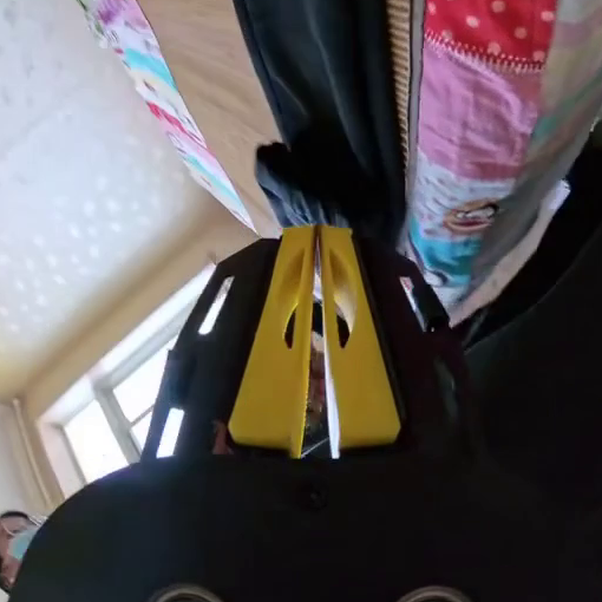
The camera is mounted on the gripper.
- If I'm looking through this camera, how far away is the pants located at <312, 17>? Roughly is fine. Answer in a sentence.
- In camera coordinates, the pants located at <312, 17> has a depth of 16 cm.
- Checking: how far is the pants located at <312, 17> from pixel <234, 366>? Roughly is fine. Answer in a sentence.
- Measured in 3D, the distance from the pants located at <312, 17> to pixel <234, 366> is 22 cm.
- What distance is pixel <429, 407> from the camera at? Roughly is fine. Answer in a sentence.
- Along the camera's viewing axis, pixel <429, 407> is 7 cm out.
